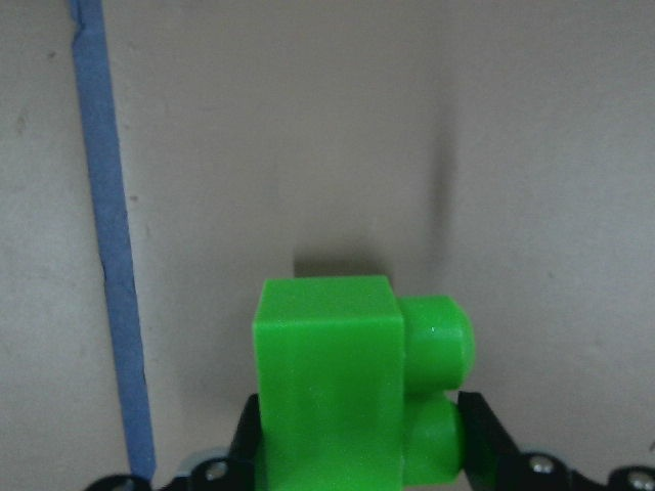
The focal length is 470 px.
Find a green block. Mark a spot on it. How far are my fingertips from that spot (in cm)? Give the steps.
Where the fingertips would meet: at (365, 420), depth ≈ 16.0 cm
Green block: at (353, 404), depth ≈ 12.3 cm
Forward = object depth - fingertip depth = 12.3 - 16.0 = -3.7 cm
Right of the fingertips ≈ -0.6 cm
Down from the fingertips ≈ -1.8 cm
Straight-line distance = √(forward² + right² + down²) = √((-3.7)² + (-0.6)² + (-1.8)²) = 4.2 cm
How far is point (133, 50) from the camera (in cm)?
13.7
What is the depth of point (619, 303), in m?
0.167
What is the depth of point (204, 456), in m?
0.174
